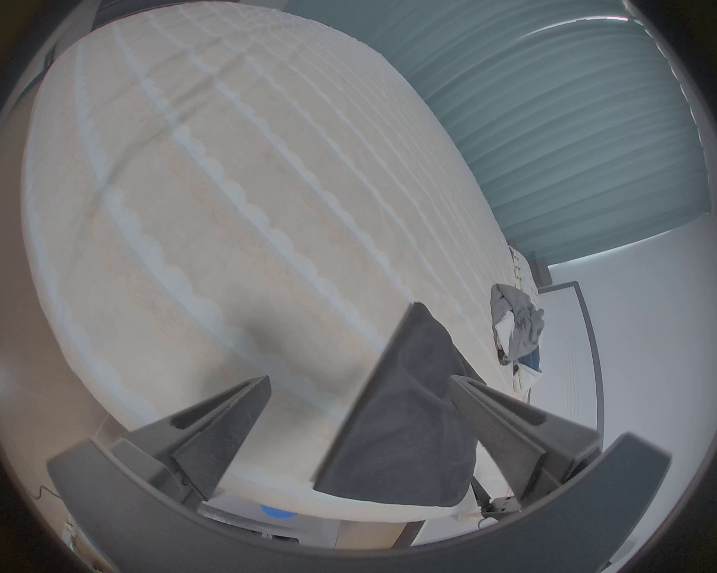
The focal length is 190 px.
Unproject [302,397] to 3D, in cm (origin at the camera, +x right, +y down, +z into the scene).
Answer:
(-4.1, 8.3, 13.0)

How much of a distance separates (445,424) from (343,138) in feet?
1.378

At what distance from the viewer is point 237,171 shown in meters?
0.133

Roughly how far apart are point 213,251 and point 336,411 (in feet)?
0.508

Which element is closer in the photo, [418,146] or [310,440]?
[310,440]

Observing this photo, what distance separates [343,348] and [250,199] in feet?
0.486

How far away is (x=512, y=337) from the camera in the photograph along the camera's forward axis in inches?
17.06

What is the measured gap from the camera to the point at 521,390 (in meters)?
0.559

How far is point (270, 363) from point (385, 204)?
0.231m

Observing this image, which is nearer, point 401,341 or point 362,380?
point 362,380

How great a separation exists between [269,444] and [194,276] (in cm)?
12.5

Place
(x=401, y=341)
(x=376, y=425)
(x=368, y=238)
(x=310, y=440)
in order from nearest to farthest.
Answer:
(x=310, y=440) < (x=376, y=425) < (x=401, y=341) < (x=368, y=238)

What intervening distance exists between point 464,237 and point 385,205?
311mm

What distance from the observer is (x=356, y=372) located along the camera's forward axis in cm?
16.6

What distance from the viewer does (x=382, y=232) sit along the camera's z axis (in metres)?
0.233

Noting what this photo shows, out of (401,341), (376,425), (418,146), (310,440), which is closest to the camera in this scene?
(310,440)

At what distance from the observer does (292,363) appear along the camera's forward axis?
13.3 cm

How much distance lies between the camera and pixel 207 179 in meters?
0.116

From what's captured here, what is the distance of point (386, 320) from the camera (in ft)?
0.674

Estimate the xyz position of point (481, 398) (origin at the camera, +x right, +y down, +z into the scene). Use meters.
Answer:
(0.050, 0.045, 0.063)

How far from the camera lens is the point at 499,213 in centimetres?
127.0

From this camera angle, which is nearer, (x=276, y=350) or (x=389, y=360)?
(x=276, y=350)

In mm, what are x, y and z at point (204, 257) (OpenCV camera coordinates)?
(-102, -19, 109)
